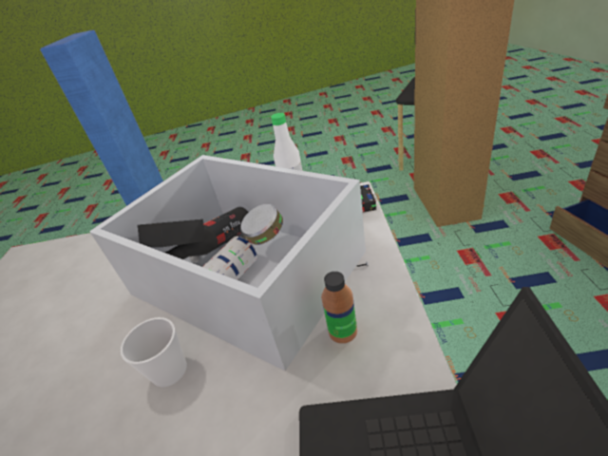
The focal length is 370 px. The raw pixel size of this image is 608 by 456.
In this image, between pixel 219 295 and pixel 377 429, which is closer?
pixel 377 429

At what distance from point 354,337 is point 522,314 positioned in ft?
0.916

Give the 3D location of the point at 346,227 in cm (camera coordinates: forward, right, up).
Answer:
(66.2, 7.5, 0.1)

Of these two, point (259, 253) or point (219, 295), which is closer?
point (219, 295)

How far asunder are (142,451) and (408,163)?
2.257 metres

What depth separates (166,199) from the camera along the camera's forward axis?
795 millimetres

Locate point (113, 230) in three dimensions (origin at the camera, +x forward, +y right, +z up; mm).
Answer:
(708, -361, -4)

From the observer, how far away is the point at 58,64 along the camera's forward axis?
1.449 meters

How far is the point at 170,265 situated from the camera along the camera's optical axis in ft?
1.884

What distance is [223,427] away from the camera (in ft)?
1.739

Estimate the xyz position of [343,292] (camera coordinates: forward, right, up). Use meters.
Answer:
(0.550, 0.058, -0.094)

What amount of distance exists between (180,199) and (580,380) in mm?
745

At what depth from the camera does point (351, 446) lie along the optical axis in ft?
1.547

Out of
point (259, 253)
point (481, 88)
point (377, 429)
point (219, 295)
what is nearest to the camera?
point (377, 429)

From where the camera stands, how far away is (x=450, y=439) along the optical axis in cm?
45.8

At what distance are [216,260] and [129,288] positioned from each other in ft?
0.663

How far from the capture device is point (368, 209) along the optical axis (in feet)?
2.853

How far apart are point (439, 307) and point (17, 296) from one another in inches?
54.52

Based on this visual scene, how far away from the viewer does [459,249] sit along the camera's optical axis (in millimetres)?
1759

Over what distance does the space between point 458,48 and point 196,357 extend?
1.398m

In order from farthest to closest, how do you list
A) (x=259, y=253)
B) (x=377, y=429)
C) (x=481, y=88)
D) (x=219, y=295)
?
(x=481, y=88)
(x=259, y=253)
(x=219, y=295)
(x=377, y=429)

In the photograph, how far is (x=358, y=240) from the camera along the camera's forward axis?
0.724 meters
